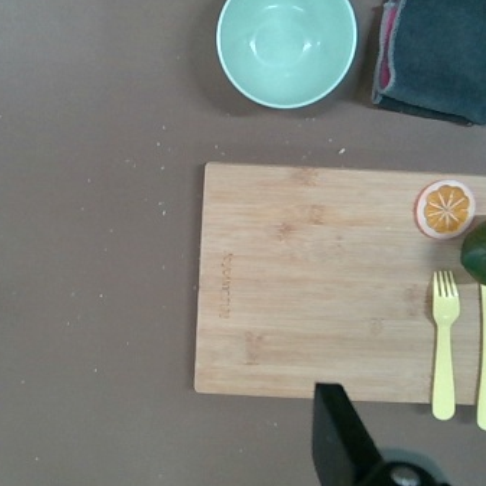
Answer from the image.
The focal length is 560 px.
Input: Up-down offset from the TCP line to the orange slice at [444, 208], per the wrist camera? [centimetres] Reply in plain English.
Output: Go 0.2 centimetres up.
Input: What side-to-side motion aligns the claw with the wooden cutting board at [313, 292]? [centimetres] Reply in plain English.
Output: 13.6 centimetres right.
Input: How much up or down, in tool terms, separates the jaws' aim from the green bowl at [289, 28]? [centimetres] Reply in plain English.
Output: 16.8 centimetres up in the tool frame.
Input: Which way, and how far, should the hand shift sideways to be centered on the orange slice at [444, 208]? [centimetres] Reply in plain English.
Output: 25.7 centimetres right, approximately.
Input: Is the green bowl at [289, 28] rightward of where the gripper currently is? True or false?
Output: True.
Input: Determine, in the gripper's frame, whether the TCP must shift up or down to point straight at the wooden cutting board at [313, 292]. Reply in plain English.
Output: The gripper should go down.
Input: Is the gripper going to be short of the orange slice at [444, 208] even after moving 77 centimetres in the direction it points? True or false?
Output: False.
